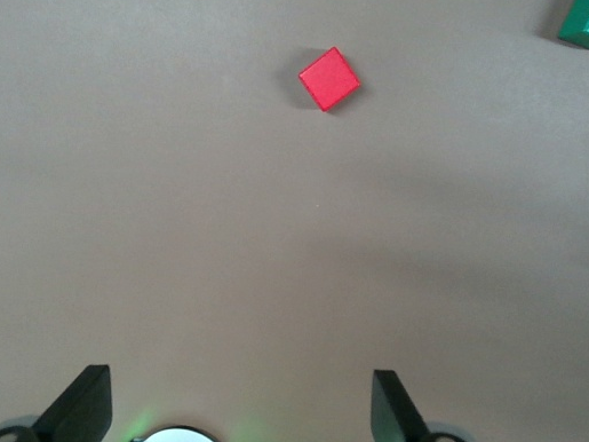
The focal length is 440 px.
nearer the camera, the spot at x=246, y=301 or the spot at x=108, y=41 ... the spot at x=108, y=41
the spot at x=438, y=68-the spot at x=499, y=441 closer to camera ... the spot at x=438, y=68
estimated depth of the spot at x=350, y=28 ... 51.5 cm
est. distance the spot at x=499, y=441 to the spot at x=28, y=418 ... 74.4 cm
